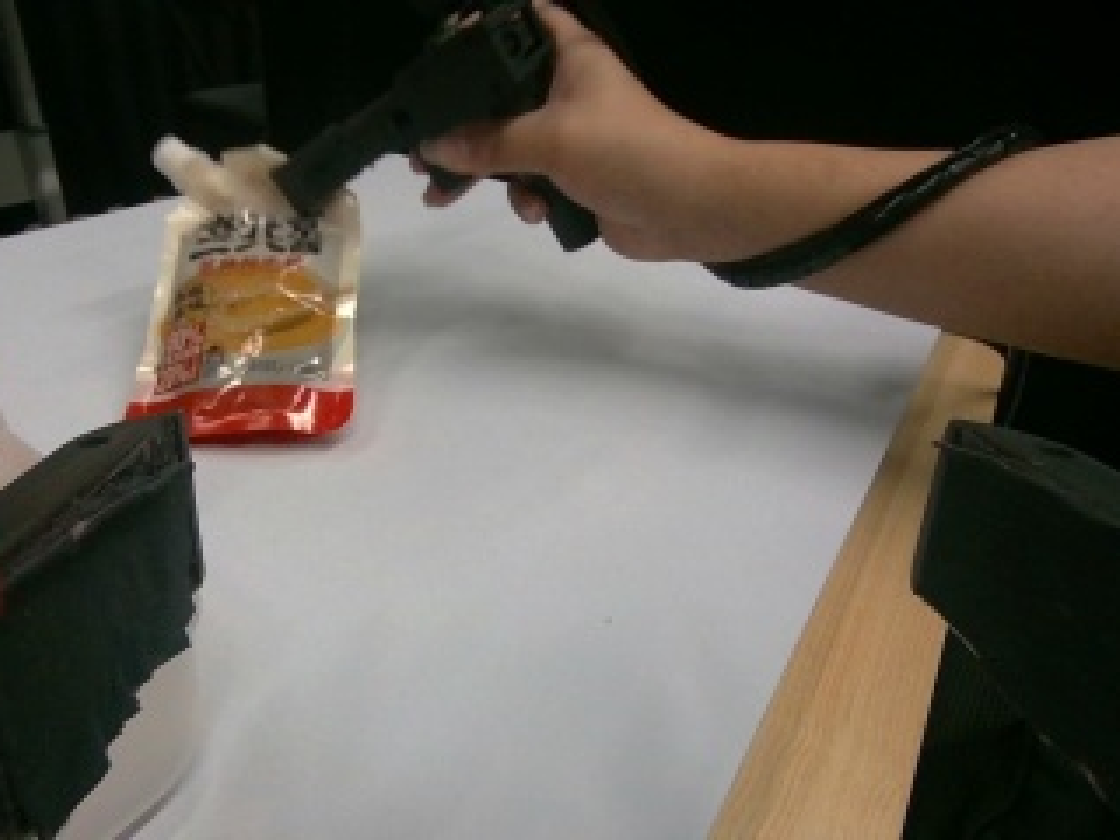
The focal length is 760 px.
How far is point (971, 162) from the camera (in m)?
0.282
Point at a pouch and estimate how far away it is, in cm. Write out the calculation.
Pixel: (257, 323)
Edge pixels: (155, 285), (353, 307)
Span in pixels = √((353 − 155)² + (307 − 285)²) = 199 px
Actual span ≈ 9.4 cm
Distance from the camera = focal length × actual span ÷ span in pixels = 760 × 9.4 ÷ 199 = 35.9 cm
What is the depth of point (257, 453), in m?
0.300
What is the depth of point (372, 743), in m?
0.197
